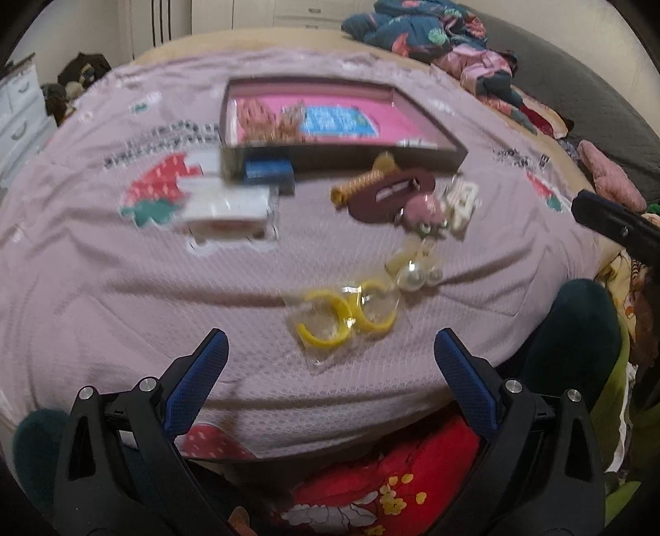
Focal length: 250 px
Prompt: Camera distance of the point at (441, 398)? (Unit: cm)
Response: 16.7

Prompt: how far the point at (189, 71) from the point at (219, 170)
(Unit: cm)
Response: 41.6

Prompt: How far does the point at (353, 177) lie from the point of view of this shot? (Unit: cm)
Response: 25.0

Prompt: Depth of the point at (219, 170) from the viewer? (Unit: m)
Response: 0.229

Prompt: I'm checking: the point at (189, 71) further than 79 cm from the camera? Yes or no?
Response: No.

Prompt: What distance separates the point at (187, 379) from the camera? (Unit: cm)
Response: 7.0

